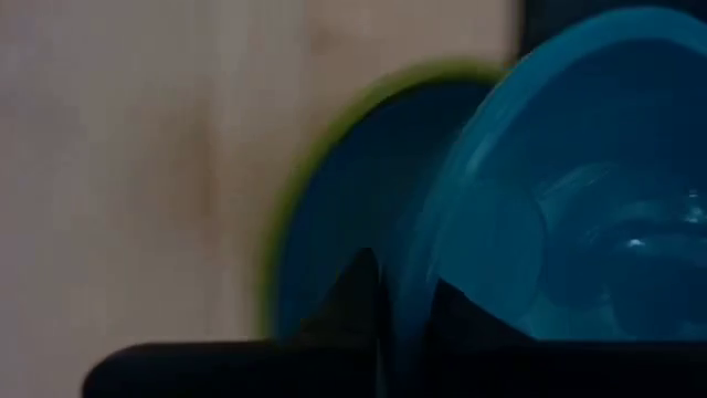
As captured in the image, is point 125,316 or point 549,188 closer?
point 549,188

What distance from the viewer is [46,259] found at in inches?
6.28

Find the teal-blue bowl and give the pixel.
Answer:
(574, 199)

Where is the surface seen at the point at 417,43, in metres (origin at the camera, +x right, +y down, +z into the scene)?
(0.038, -0.099, 0.221)

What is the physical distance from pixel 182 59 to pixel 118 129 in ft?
0.146

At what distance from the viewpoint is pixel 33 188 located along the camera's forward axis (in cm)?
15.4

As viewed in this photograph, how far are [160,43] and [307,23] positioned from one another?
7.3cm

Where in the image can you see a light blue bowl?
(365, 176)

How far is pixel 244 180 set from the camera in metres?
0.190

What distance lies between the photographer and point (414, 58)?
0.728 ft

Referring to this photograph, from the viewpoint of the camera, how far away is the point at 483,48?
243 mm

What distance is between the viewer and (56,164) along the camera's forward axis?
0.510 feet

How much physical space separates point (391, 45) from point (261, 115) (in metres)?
0.090

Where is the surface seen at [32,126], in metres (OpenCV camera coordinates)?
(-0.137, -0.032, 0.150)

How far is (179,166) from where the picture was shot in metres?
0.176

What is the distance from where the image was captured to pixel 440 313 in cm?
6.6

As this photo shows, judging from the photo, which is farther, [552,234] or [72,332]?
[72,332]

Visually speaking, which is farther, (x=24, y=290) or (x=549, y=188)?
(x=24, y=290)

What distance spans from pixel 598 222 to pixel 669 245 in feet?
0.102
